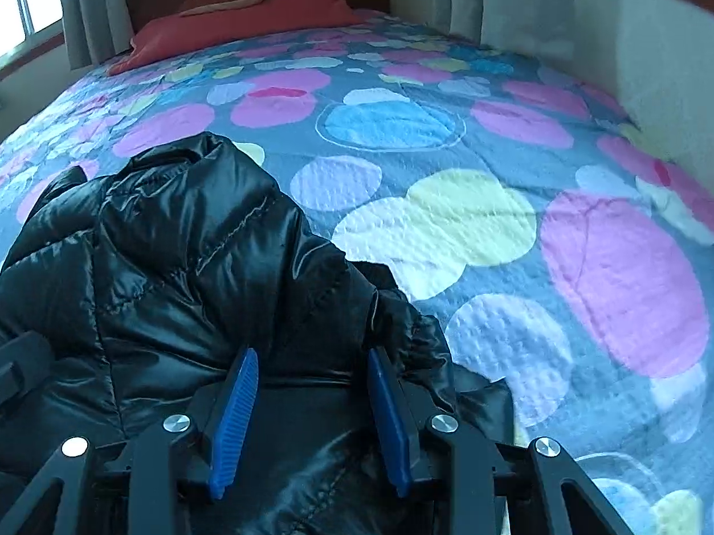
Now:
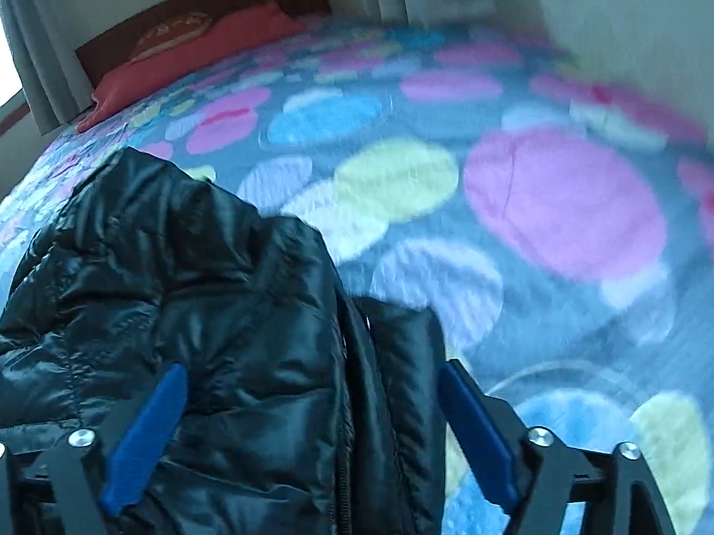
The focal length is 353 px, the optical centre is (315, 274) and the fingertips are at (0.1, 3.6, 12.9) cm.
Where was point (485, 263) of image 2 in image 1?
[558, 337]
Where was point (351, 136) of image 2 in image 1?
[423, 151]
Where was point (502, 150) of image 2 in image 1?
[578, 211]
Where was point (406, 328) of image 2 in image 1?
[484, 405]
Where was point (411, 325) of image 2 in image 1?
[489, 401]
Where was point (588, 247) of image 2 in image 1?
[647, 338]
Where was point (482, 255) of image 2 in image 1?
[556, 328]
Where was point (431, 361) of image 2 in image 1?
[501, 440]
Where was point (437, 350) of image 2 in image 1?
[508, 429]
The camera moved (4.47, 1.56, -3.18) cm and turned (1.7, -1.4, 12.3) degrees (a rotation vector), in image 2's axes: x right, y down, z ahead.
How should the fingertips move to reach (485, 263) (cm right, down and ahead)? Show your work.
In image 1: (558, 337)
Lens distortion: too large to triangulate
Depth: about 18.6 cm
Right of the camera: about 9.8 cm
Down from the camera: about -0.6 cm
Offset = (right, down, depth) - fingertips = (9.8, -0.6, 18.6) - (0.1, 3.6, 12.9) = (9.7, -4.2, 5.7) cm
Between the fingers? no
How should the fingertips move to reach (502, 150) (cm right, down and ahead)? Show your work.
In image 1: (578, 211)
Lens distortion: too large to triangulate
Depth: about 24.8 cm
Right of the camera: about 15.4 cm
Down from the camera: about -10.2 cm
Offset = (right, down, depth) - fingertips = (15.4, -10.2, 24.8) - (0.1, 3.6, 12.9) = (15.3, -13.8, 11.9) cm
Between the fingers? no
